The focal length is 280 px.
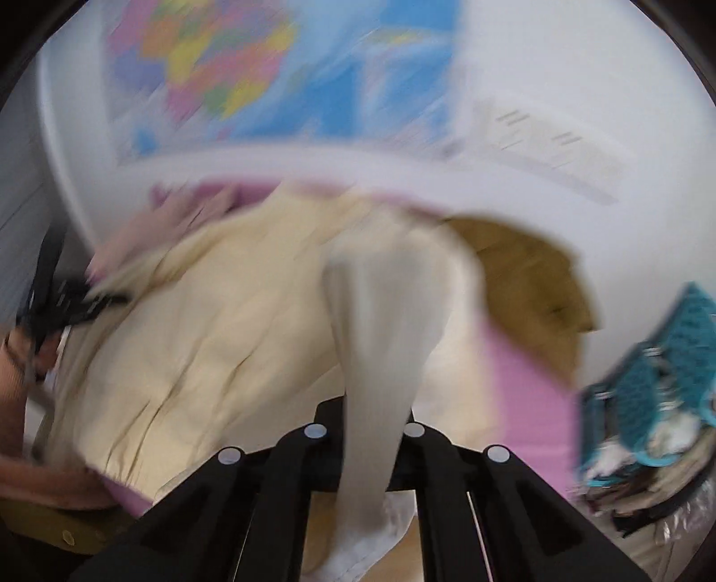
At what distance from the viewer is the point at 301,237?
0.369 m

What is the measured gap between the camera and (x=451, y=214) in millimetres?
409

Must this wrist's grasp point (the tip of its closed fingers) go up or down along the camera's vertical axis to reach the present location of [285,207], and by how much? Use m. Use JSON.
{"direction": "up", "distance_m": 0.187}

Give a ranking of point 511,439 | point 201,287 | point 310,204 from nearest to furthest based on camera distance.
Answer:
1. point 511,439
2. point 201,287
3. point 310,204

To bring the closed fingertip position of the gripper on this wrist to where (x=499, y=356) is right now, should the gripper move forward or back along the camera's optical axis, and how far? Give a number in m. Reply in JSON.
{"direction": "forward", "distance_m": 0.171}

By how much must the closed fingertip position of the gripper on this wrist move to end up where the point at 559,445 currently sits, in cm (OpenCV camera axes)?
(22.1, 11.7, 8.8)

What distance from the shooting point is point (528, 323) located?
0.302 m

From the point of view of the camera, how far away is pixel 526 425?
242 mm

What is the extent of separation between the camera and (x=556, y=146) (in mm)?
254

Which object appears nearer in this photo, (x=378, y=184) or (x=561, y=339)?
(x=561, y=339)

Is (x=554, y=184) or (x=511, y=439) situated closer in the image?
(x=511, y=439)

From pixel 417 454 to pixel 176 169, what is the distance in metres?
0.703

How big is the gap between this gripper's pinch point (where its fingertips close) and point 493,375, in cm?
22.4

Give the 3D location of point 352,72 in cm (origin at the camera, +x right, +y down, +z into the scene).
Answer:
(-0.9, -32.1, 27.5)

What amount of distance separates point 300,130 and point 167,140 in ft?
1.150

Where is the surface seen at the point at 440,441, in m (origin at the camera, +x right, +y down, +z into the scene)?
(0.024, 0.040, 0.072)

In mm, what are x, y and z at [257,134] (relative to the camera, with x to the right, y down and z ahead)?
(-178, -301, 387)

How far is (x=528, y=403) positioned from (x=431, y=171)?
34.4cm

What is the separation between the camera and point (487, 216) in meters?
0.390

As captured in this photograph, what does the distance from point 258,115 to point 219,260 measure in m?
0.264

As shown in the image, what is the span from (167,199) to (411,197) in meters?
0.520

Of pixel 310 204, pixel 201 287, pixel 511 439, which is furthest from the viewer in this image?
pixel 310 204

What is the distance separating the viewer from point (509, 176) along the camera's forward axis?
32.6 cm

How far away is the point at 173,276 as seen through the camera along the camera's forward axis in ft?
1.017

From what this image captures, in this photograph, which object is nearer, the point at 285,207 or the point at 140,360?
the point at 140,360

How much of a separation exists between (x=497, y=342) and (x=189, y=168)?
0.673 m

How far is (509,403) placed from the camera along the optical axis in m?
0.259
